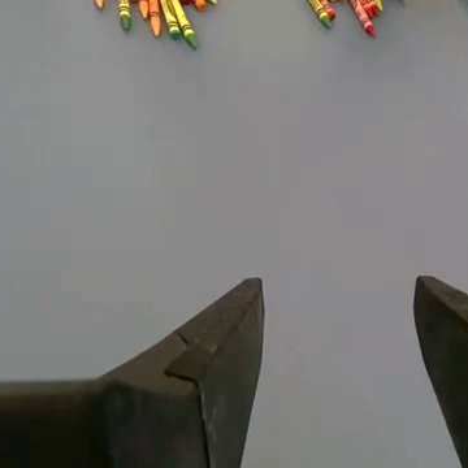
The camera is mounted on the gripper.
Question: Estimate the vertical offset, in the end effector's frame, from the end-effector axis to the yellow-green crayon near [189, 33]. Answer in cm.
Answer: Up: 8.8 cm.

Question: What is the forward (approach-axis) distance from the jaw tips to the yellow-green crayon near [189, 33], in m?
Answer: About 0.308 m.

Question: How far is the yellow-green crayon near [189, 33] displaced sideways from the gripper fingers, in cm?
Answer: Left: 10.6 cm.

